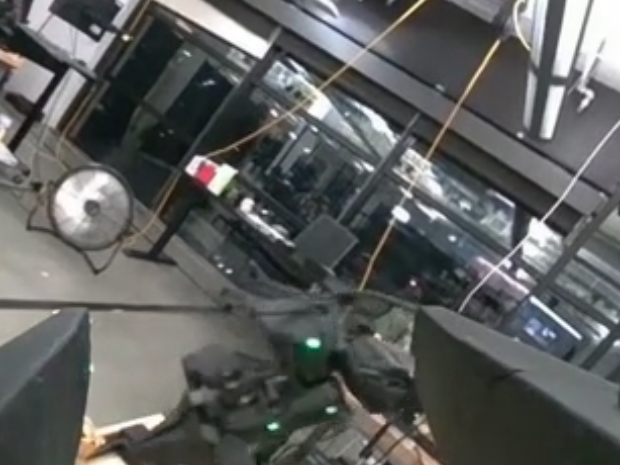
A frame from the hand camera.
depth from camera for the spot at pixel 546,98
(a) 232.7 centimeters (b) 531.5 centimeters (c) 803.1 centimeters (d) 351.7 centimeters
d
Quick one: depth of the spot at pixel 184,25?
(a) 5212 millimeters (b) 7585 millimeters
a
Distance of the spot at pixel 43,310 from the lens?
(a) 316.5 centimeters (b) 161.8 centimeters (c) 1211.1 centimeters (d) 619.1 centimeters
a
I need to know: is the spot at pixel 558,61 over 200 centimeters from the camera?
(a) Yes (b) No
a
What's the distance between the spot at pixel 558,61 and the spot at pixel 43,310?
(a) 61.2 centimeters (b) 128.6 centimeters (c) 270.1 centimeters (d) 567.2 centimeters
c
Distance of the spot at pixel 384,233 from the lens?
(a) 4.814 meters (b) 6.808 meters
a
